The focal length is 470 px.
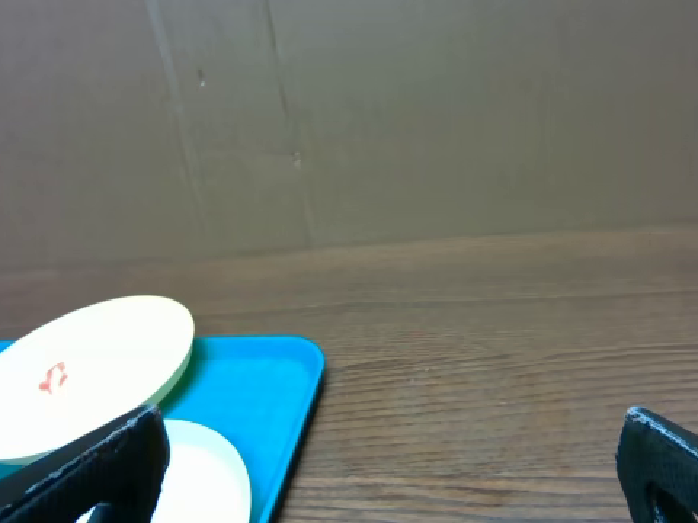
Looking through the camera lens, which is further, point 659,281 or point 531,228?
point 531,228

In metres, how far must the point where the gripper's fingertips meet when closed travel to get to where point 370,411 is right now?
0.27

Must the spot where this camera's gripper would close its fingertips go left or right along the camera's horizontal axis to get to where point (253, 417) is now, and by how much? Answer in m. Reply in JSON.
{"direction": "left", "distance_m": 0.080}

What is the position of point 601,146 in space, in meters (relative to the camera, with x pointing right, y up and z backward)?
(0.300, 0.138, -0.534)

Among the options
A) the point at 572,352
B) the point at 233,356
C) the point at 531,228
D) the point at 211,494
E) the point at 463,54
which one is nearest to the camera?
the point at 211,494

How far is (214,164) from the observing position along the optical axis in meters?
0.63

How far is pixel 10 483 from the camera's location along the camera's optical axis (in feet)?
0.22

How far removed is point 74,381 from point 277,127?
35.0 cm

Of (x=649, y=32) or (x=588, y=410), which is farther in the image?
(x=649, y=32)

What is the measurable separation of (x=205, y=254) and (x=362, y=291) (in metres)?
0.28

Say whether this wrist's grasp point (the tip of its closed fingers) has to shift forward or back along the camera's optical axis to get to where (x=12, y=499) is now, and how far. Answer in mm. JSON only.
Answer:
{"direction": "back", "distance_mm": 31}

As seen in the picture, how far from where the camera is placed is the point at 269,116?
59.0 centimetres

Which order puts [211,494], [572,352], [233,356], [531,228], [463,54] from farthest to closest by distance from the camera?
[531,228]
[463,54]
[233,356]
[572,352]
[211,494]

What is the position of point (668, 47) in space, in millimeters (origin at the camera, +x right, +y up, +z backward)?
(345, 232, -476)

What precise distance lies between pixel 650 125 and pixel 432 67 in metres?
0.26

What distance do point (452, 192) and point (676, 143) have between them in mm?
267

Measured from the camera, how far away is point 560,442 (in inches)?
11.71

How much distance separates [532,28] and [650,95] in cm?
15.5

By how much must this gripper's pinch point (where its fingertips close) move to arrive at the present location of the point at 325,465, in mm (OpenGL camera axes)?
(-23, -101, -221)

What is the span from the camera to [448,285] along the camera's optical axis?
502mm

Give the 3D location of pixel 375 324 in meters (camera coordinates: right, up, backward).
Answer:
(0.027, -0.061, -0.458)

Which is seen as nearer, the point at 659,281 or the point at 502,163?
the point at 659,281

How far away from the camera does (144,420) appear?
9.1 centimetres

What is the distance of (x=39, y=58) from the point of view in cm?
60.7

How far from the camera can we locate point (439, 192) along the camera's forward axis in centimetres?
59.3

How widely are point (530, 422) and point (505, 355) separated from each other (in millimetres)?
76

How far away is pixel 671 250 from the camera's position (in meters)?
0.49
